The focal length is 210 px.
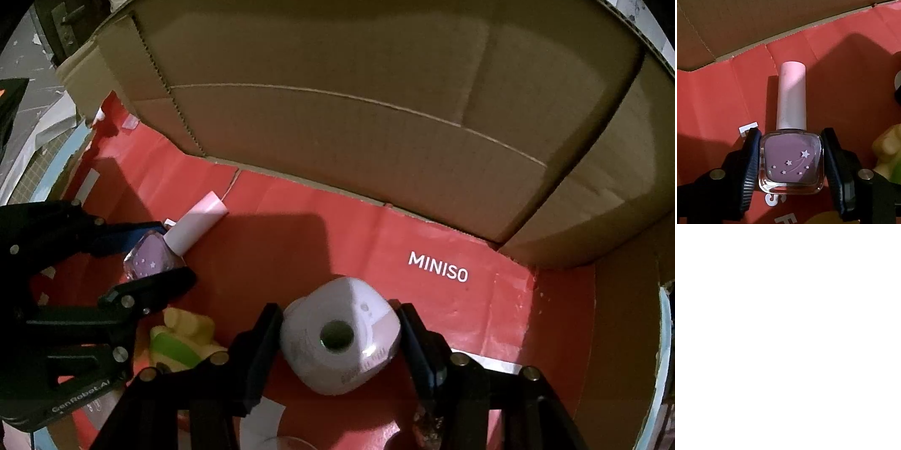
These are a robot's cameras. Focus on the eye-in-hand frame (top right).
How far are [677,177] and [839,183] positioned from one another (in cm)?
8.9

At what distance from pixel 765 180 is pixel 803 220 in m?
0.037

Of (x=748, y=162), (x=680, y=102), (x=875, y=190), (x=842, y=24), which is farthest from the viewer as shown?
(x=842, y=24)

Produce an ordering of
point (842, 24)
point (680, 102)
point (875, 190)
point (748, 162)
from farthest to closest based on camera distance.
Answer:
point (842, 24), point (680, 102), point (748, 162), point (875, 190)

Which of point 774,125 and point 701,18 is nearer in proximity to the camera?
point 701,18

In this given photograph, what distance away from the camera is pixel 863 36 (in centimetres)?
14.6

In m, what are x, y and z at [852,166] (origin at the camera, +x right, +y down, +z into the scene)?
(0.027, 0.024, 0.086)

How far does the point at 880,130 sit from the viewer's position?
0.127m

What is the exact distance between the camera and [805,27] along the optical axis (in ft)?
0.488

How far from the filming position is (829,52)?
0.471 feet

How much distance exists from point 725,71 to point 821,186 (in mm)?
101

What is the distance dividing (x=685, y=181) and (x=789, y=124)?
7.0cm

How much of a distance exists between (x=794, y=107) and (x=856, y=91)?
0.047m

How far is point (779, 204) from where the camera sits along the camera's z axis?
0.119 meters

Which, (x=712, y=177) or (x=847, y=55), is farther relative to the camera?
(x=847, y=55)

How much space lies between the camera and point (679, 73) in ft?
0.443

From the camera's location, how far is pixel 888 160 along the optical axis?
0.093 m

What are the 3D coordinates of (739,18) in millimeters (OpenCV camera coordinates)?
(-31, -58, 119)

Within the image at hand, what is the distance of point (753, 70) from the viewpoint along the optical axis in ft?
0.470

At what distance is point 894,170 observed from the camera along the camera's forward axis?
0.089 meters

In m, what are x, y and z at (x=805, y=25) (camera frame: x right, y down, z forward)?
(0.012, -0.065, 0.149)

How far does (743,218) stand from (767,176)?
39 millimetres

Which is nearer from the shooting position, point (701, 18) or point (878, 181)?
point (878, 181)
